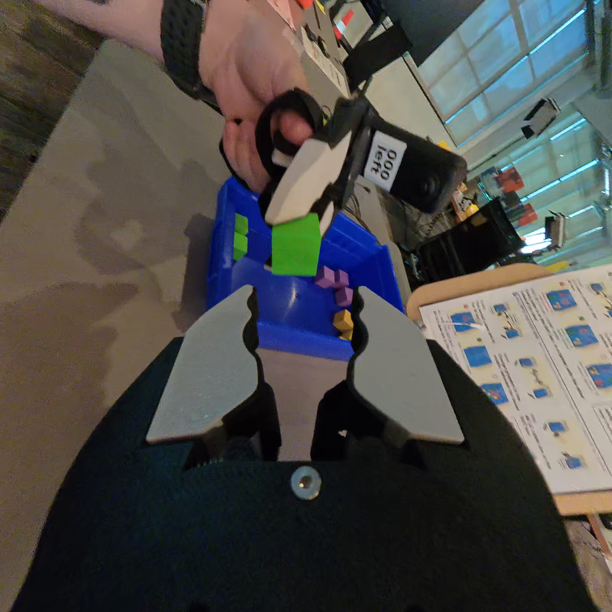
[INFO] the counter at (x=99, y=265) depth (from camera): 0.244 m
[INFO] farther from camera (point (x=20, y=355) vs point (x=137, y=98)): point (x=137, y=98)
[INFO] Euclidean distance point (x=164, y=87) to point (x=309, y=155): 0.407 m
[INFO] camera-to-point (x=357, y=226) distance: 0.422 m
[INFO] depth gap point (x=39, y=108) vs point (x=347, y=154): 0.743 m
